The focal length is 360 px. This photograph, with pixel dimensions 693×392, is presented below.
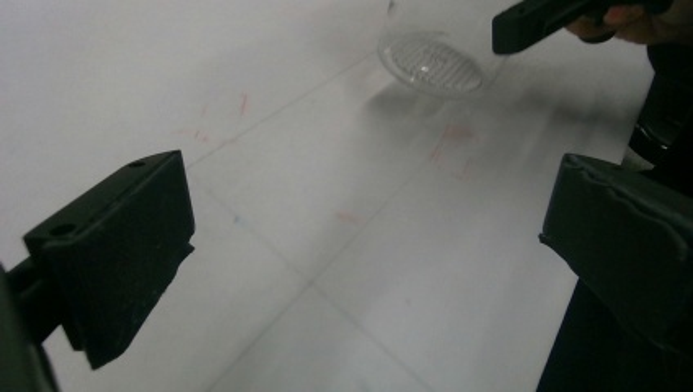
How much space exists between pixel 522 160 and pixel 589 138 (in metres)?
0.08

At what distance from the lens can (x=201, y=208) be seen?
0.581 ft

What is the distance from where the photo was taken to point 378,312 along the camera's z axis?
6.43 inches

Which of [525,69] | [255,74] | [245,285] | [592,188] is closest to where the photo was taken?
[592,188]

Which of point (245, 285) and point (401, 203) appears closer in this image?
point (245, 285)

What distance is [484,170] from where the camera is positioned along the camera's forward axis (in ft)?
0.76

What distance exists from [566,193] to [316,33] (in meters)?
0.25

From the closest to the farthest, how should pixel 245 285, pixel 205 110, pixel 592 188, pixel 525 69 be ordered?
1. pixel 592 188
2. pixel 245 285
3. pixel 205 110
4. pixel 525 69

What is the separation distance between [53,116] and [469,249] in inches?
9.42

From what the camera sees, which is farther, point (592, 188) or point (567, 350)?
point (567, 350)

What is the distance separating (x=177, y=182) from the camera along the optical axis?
0.258ft

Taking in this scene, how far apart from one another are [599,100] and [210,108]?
320mm

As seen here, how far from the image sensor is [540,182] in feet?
0.77

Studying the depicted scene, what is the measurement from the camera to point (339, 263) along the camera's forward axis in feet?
0.57

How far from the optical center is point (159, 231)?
2.86 inches

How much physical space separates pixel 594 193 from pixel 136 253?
9.2cm

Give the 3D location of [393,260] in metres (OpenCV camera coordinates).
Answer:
(0.025, 0.033, 0.181)

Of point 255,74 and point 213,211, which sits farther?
point 255,74

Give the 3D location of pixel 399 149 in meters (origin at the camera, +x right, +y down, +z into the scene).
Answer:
(0.035, -0.029, 0.227)

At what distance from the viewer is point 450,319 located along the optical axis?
16.8 centimetres

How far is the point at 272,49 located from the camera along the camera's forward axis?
0.856ft

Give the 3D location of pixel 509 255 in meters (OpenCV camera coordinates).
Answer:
(0.091, 0.034, 0.196)

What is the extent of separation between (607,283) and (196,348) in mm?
139
